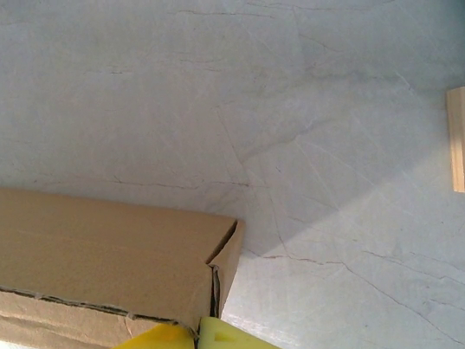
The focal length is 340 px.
Which side edge, right or left, could the small light wooden block at 462,151 reach with the shorter sideways trip?
Right.
Does the small light wooden block at 462,151 appear somewhere other than left of the photo's centre?
Yes.
